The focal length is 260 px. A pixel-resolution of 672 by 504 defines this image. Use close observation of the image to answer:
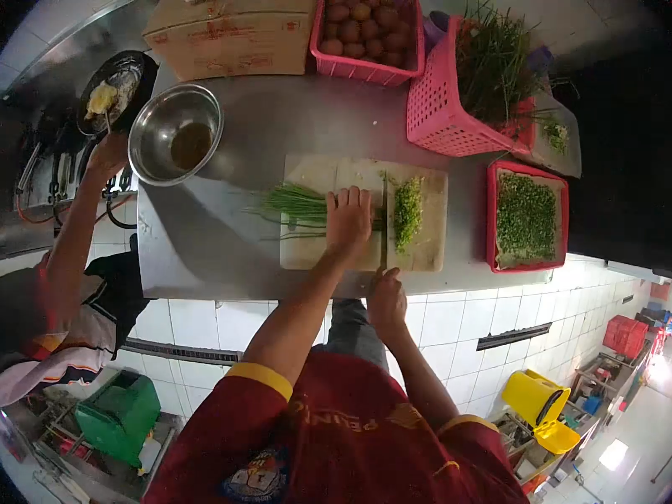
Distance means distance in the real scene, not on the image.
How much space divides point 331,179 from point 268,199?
0.422ft

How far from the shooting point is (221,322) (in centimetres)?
129.1

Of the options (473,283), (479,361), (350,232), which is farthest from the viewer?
(479,361)

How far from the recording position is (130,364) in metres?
1.16

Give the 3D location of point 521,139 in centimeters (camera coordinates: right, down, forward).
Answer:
(33.2, -20.5, 34.1)

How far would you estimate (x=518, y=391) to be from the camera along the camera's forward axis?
1671mm

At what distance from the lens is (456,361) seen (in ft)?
5.24

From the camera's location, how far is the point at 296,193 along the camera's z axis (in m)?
0.49

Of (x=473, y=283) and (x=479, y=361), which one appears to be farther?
(x=479, y=361)

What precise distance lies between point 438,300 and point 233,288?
130.6cm

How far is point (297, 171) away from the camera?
0.48m

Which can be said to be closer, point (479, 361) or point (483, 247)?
point (483, 247)

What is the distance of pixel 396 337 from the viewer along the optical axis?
0.43m

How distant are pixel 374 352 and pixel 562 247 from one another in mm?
698

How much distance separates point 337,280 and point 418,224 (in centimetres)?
22.1

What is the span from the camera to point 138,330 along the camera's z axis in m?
1.18

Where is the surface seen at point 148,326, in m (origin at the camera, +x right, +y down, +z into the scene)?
(-1.125, 0.434, 1.193)

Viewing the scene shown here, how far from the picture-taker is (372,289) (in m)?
0.48

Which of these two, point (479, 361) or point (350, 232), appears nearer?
point (350, 232)

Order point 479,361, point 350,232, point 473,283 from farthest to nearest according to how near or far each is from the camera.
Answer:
point 479,361 → point 473,283 → point 350,232

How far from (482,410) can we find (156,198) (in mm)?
2632

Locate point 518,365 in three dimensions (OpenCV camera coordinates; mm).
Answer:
(1699, 1051, 1779)

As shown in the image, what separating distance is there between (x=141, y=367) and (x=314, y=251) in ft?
5.17
